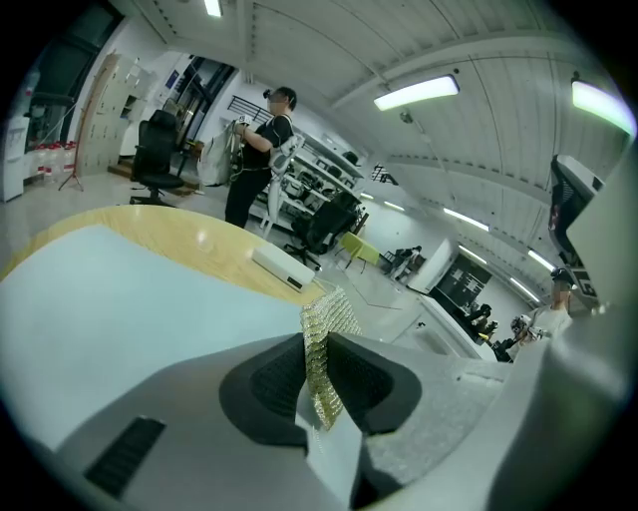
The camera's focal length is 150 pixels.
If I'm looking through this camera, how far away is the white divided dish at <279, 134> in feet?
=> No white divided dish visible
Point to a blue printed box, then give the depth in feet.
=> Blue printed box not visible
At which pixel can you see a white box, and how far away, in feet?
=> <285, 266>, 1.0 ft
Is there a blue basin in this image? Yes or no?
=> No
